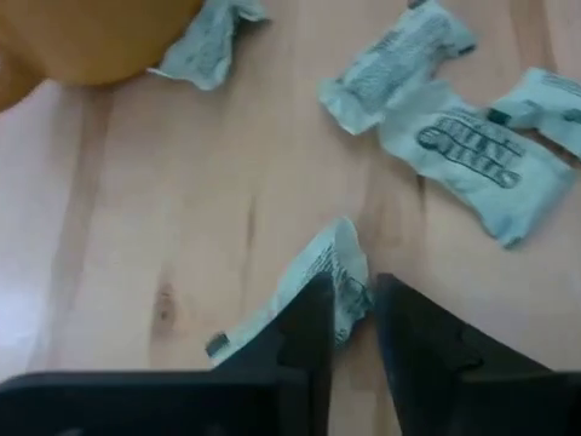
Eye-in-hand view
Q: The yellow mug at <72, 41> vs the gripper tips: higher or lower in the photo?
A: The yellow mug at <72, 41> is higher in the photo.
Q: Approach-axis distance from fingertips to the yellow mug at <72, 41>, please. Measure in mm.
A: 52 mm forward.
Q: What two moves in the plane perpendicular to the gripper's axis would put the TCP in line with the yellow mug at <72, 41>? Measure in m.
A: Move the gripper 0.097 m left and 0.068 m up.
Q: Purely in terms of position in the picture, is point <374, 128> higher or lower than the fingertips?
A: Point <374, 128> is higher in the picture.
